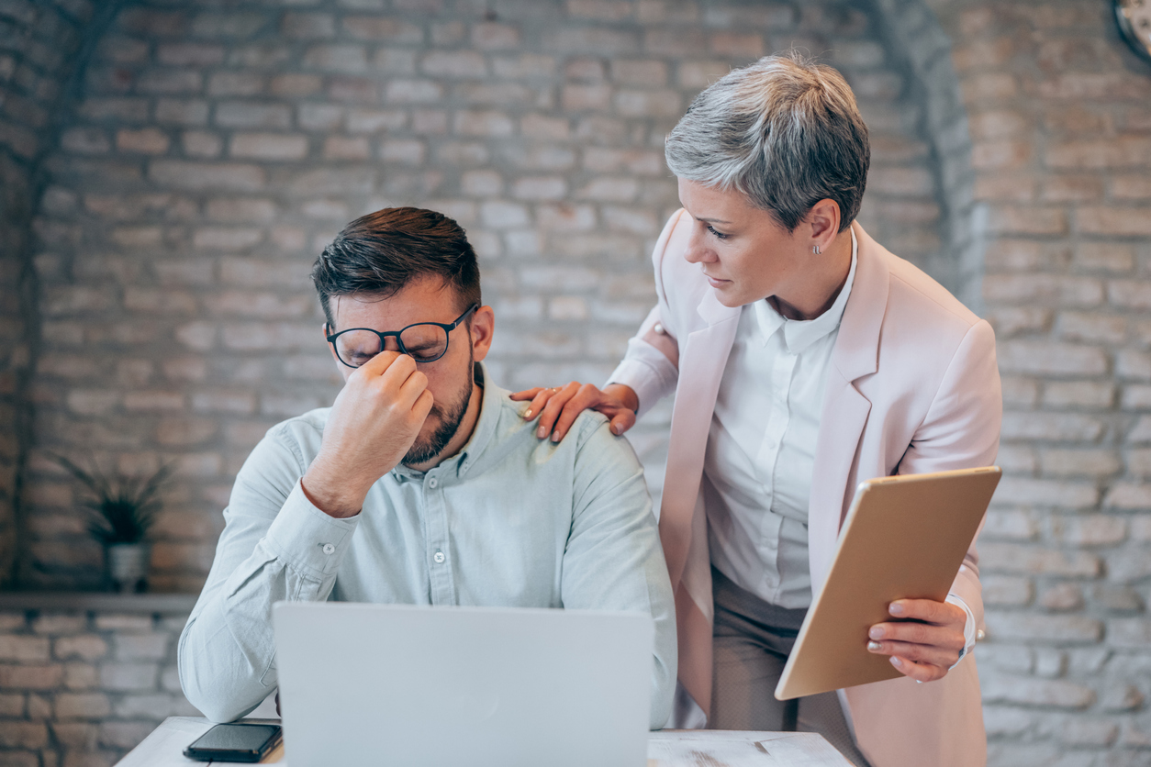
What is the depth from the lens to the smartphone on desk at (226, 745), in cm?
103.0
